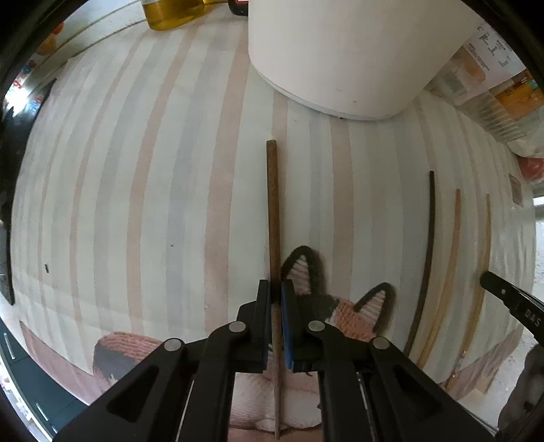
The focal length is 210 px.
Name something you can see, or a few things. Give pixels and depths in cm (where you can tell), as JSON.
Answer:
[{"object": "cat-shaped mat", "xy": [328, 305], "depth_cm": 13.8}, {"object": "striped tablecloth", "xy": [153, 203], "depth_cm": 13.2}, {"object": "dark brown chopstick", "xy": [272, 217], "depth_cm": 13.5}, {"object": "large white cylindrical container", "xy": [343, 57]}]

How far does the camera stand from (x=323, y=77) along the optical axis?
103 millimetres

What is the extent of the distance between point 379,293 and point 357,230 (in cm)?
5.3

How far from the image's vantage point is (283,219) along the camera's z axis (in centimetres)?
13.9

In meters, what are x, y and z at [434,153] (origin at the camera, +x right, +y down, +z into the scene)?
(0.159, -0.079, 0.153)

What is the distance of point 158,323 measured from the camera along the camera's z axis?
12.9 centimetres

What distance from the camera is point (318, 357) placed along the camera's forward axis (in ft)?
0.213

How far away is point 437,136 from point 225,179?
21.9 centimetres

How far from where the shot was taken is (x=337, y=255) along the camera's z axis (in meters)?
0.141

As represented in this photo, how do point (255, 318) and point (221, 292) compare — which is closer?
point (255, 318)

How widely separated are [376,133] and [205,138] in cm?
13.8

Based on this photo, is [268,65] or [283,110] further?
[283,110]

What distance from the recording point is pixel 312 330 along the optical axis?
2.91 inches

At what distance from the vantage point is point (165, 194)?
133 mm

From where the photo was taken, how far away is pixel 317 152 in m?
0.143

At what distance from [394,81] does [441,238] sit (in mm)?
142

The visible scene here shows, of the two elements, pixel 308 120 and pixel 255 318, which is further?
pixel 308 120

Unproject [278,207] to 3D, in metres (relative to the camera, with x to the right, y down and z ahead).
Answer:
(0.002, -0.016, 0.136)
